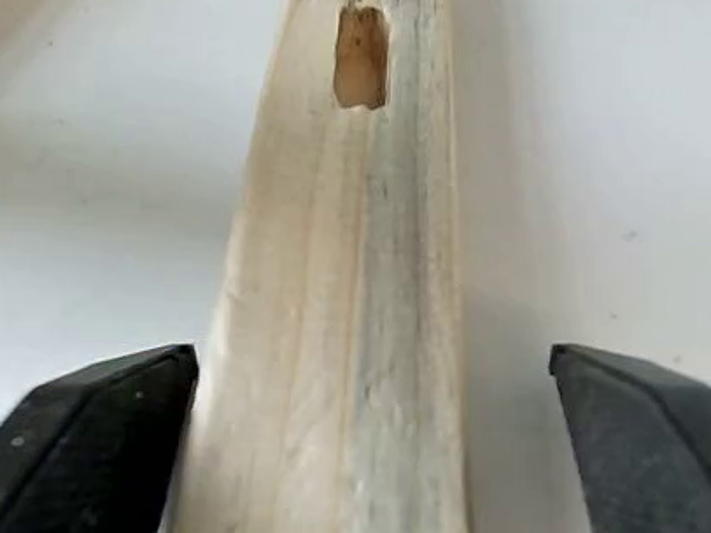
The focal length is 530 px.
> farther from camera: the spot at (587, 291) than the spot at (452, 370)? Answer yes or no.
Yes.
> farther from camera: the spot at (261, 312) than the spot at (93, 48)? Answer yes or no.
No.
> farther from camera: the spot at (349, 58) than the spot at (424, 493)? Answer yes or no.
Yes.
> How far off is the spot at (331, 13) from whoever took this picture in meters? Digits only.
0.128
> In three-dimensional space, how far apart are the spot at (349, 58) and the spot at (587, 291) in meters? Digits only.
0.073
